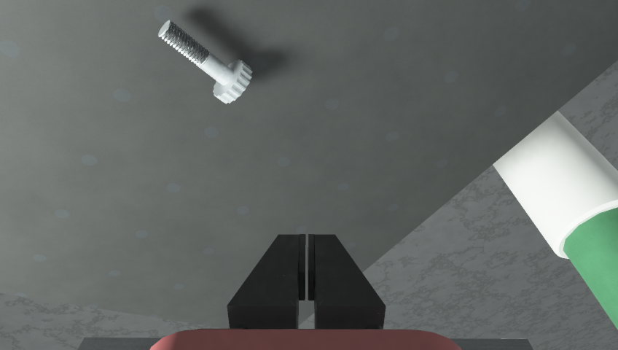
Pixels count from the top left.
Question: How far must you still advance to be level with the bolt in millimetres? A rough figure will do. Spell it out.
Answer: ninety-two millimetres

Question: depth of pixel (362, 232)
Use millimetres. A rough figure will do. Spell it out.
Answer: three hundred seventy-two millimetres

Question: Robot hand: nearer to pixel (415, 101) or to pixel (388, 247)?
Answer: pixel (415, 101)

Question: For alignment with the bolt, what lateral step should the arm take in millimetres? A rough figure will do. Spell it out.
Answer: left by fifty-one millimetres

